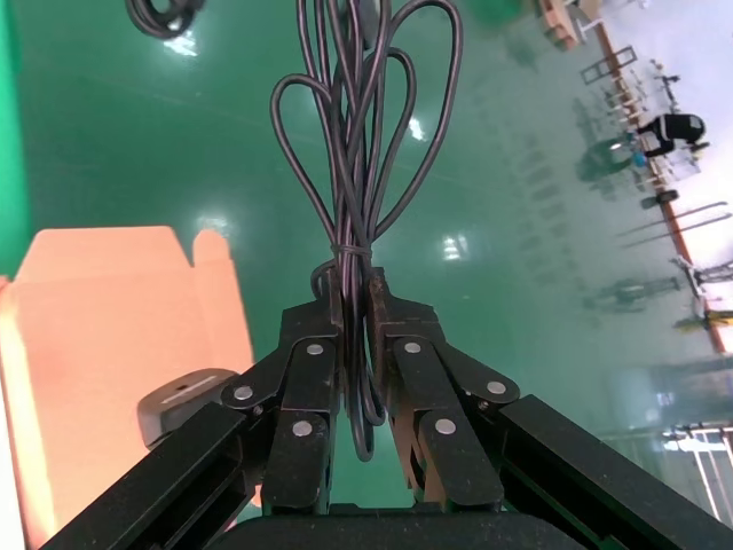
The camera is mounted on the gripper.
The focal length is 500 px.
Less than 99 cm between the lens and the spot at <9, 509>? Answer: yes
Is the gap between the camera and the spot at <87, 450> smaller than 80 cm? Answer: yes
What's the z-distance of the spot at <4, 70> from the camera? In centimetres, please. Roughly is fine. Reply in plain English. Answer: I'd estimate 51 cm.
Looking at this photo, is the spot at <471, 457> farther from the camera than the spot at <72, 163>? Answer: no
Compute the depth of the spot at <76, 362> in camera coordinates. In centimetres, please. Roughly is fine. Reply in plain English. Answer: It's 43 cm away.
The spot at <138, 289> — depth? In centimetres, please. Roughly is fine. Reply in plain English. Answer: Close to 49 cm.
